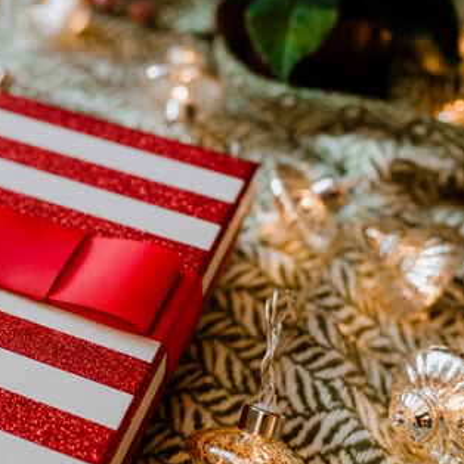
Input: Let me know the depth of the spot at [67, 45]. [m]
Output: approx. 0.70 metres
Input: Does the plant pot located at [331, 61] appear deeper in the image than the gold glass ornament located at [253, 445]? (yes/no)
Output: yes
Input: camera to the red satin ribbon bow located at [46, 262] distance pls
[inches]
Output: approx. 20 inches
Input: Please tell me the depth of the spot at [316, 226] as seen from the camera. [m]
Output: approx. 0.59 metres
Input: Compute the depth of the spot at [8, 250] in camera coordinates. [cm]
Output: approx. 52 centimetres
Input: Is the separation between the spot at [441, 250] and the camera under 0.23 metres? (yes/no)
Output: no
